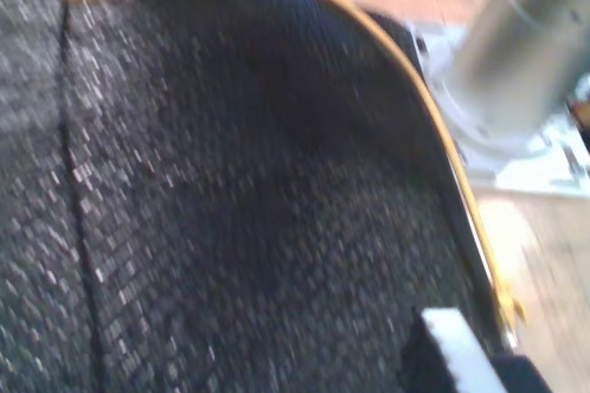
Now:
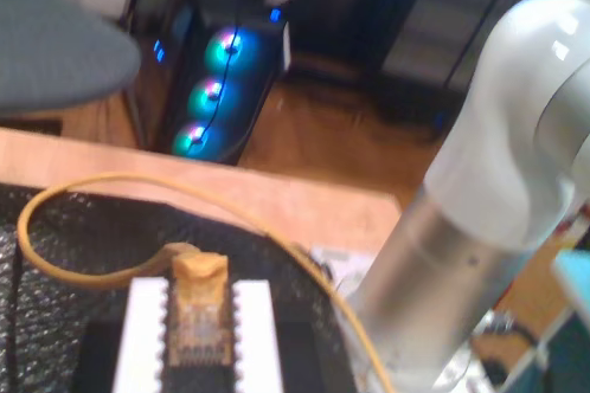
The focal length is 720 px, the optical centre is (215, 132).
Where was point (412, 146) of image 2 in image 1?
out of view
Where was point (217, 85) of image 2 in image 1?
out of view
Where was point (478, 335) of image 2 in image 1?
[580, 101]
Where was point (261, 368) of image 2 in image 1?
moved
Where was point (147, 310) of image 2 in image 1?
moved
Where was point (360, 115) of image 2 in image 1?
out of view
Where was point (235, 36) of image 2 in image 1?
out of view
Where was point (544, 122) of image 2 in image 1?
out of view
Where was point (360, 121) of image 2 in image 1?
out of view
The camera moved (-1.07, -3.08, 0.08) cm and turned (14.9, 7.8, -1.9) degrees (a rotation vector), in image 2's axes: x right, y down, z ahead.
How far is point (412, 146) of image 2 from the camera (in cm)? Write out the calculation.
Match in image 1: out of view, so can't triangulate
Depth by eye ≈ 245.6 cm
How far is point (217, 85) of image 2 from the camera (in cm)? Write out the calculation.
Match in image 1: out of view, so can't triangulate
Depth by eye ≈ 174.6 cm
